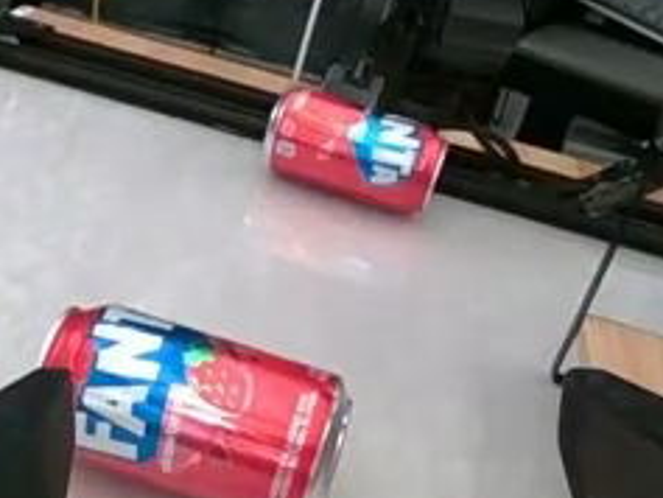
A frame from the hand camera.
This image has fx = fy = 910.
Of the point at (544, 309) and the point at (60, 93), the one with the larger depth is the point at (60, 93).
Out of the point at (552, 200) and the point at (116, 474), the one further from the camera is the point at (552, 200).
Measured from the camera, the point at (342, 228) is 62.4 cm away.
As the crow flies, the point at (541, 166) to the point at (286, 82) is 23.4 cm.
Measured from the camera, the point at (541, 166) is 78.1 cm away.
